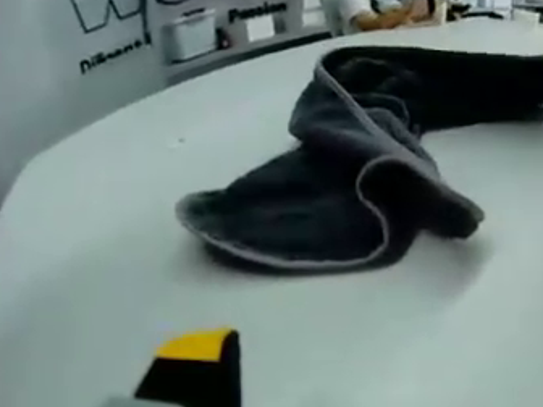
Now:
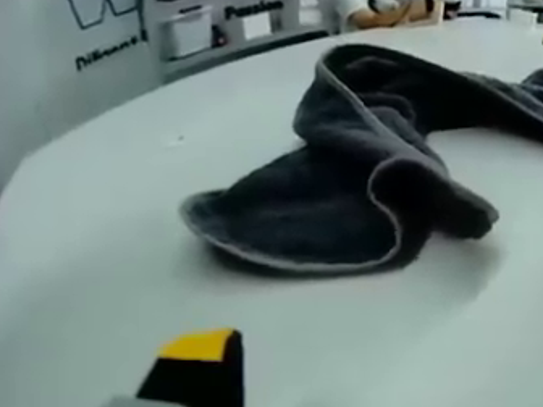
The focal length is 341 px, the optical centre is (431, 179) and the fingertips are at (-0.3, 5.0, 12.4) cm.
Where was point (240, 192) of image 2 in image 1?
[236, 192]
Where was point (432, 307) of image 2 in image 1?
[422, 306]
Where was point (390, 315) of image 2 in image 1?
[377, 312]
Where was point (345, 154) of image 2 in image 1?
[337, 153]
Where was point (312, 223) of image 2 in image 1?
[304, 221]
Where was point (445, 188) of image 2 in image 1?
[431, 188]
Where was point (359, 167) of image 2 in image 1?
[350, 166]
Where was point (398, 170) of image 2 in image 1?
[386, 170]
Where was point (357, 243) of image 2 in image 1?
[347, 240]
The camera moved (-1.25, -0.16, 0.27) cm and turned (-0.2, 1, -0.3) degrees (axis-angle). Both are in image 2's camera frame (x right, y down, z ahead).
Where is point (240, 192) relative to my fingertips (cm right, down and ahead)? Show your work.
Same point in image 1: (236, 192)
Lens distortion: too large to triangulate
Estimated depth ≈ 25.6 cm
Right of the camera ≈ -16.2 cm
Down from the camera ≈ 1.1 cm
Offset = (right, down, depth) - fingertips = (-16.2, 1.1, 25.6) - (-0.3, 5.0, 12.4) = (-15.9, -3.9, 13.2) cm
Would the fingertips close on that exact spot? no
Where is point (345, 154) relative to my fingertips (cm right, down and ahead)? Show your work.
Same point in image 1: (337, 153)
Lens distortion: small
With the camera's turn undone = (337, 153) rotated by (0.2, -1, 0.3) degrees = (331, 151)
Disparity in x = 331 - 345 = -14 px
Pixels from centre = 331 - 431 = -100 px
Depth = (focal length * move right - pixels from centre * move ahead) / disparity = (341 * (-1.25) - (-100) * 0.27) / (-14) = (-426.25 - (-27)) / (-14) = -399.25 / (-14) = 28.5 cm
Right of the camera ≈ -7.4 cm
Down from the camera ≈ -2.1 cm
Offset = (right, down, depth) - fingertips = (-7.4, -2.1, 28.5) - (-0.3, 5.0, 12.4) = (-7.1, -7.1, 16.1) cm
Would the fingertips close on that exact spot? no
